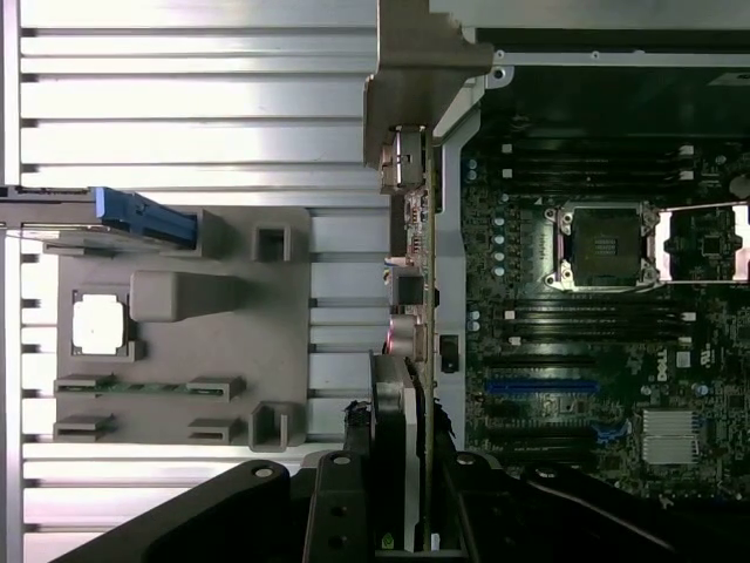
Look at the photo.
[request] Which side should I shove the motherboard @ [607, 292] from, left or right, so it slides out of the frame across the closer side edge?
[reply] left
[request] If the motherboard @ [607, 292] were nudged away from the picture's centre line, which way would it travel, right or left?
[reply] right
